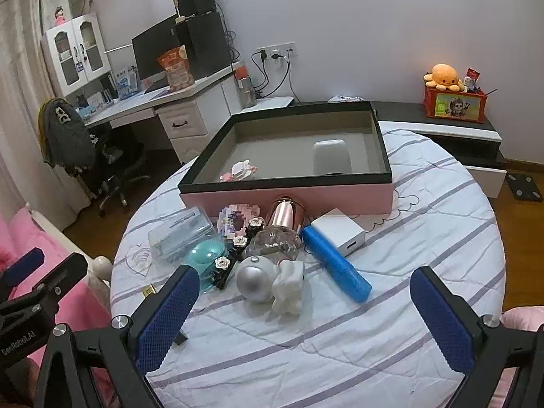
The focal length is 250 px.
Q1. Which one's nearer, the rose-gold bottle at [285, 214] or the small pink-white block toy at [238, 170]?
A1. rose-gold bottle

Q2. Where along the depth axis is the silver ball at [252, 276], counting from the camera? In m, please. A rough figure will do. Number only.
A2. 0.22

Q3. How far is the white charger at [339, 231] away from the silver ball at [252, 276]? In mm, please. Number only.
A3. 104

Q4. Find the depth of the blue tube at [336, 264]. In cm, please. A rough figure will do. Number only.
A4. 23

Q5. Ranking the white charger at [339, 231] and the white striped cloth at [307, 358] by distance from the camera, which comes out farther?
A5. white charger

